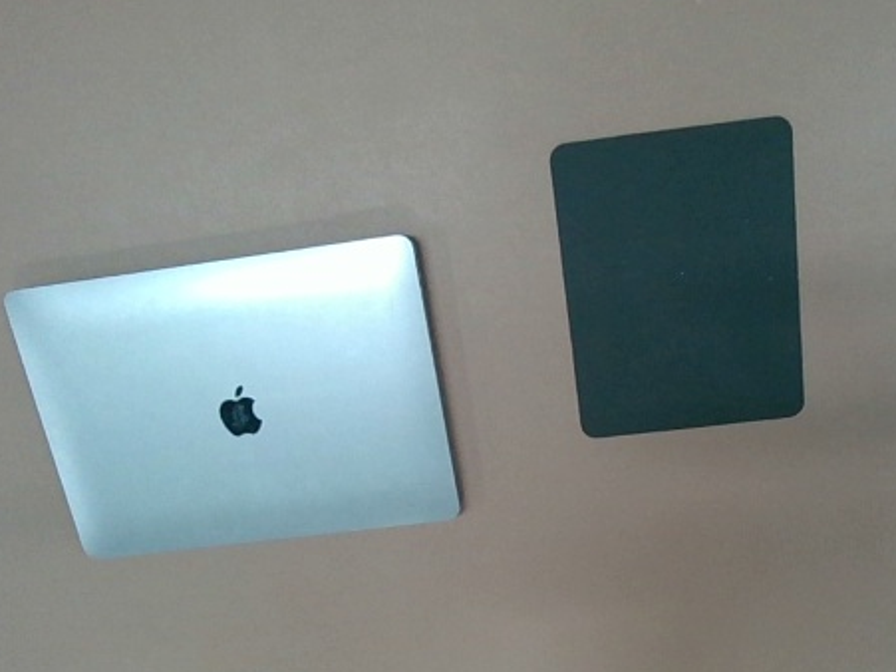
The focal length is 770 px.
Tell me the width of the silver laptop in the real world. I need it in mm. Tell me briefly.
Something like 210 mm.
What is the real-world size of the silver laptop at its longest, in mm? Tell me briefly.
Probably 306 mm.
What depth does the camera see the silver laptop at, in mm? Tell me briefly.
569 mm.
